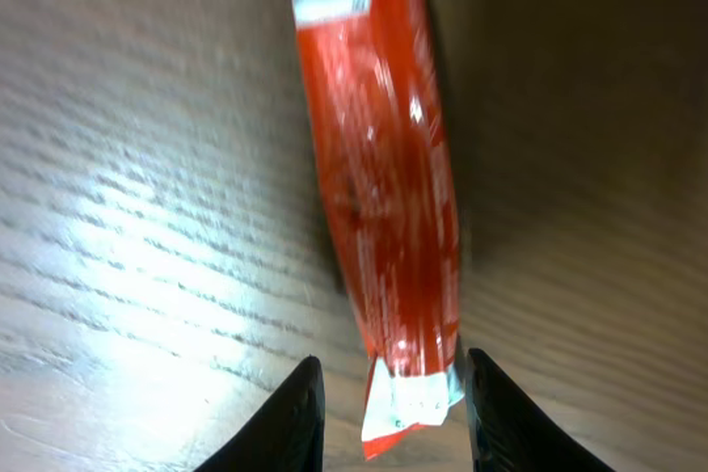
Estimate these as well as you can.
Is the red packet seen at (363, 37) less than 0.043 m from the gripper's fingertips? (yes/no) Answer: no
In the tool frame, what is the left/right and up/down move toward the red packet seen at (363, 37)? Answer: 0.004 m left, 0.072 m up
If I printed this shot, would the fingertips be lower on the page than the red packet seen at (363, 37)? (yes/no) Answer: yes
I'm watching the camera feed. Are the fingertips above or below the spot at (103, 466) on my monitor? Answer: above
